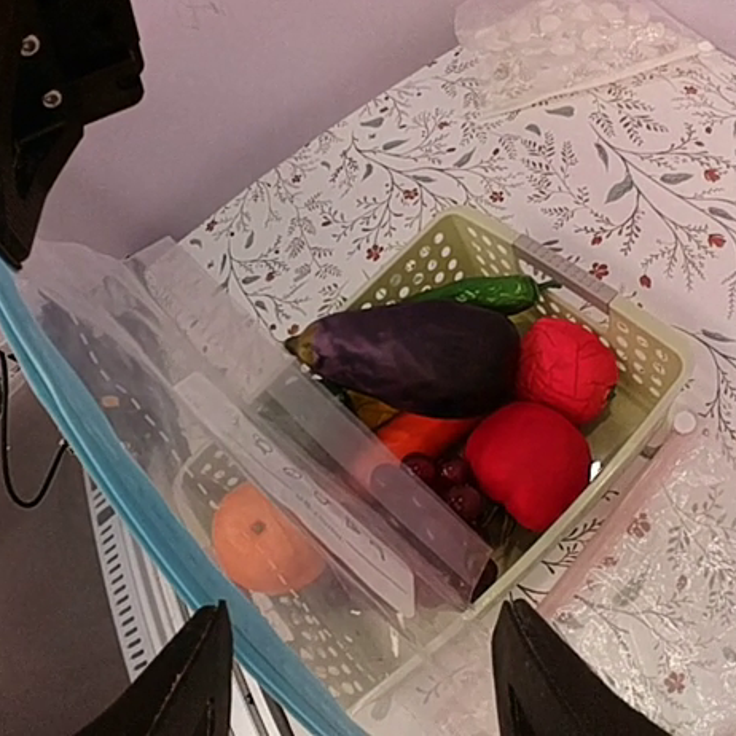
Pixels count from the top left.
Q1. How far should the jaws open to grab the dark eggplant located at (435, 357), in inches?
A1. About 2.5 in.

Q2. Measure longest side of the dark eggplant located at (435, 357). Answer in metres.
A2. About 0.135 m.

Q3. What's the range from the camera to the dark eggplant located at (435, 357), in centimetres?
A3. About 30.7 cm.

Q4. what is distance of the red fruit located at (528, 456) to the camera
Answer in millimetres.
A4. About 279 mm.

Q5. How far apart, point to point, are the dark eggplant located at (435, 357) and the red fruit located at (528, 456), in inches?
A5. About 3.0 in.

